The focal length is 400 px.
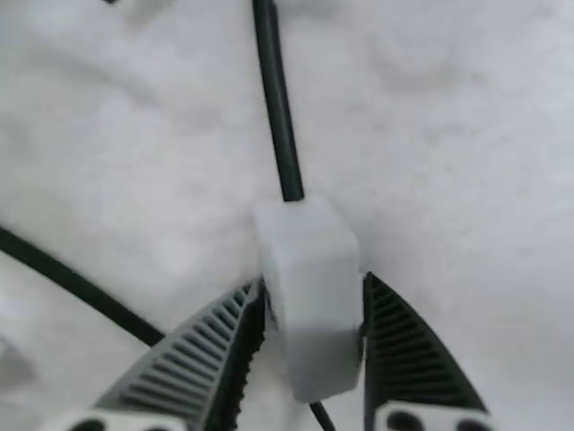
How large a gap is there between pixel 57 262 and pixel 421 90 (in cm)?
10.8

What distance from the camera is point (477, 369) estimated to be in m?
0.146

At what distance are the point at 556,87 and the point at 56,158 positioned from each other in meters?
0.126

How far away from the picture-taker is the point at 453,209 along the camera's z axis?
115mm

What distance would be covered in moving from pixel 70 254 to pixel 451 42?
0.376 feet

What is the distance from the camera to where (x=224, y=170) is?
107mm

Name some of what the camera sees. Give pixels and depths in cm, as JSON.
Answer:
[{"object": "thin black lead", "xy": [277, 107], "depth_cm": 9.7}, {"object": "white connector block", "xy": [308, 261], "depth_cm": 9.9}]

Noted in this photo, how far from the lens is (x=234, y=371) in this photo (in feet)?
0.309

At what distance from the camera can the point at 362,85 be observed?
0.322ft

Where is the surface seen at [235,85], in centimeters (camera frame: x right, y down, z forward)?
(-1.2, -3.1, 9.7)

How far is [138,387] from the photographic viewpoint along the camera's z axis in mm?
85

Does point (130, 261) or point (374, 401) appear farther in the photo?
point (130, 261)

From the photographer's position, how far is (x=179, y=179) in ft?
0.352

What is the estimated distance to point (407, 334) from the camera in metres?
0.099

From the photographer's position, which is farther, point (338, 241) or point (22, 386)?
point (22, 386)

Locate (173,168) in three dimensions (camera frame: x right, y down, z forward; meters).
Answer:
(-0.030, -0.013, 0.106)

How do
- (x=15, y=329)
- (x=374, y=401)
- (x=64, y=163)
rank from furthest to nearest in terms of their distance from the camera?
1. (x=15, y=329)
2. (x=64, y=163)
3. (x=374, y=401)

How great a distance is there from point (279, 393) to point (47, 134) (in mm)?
112
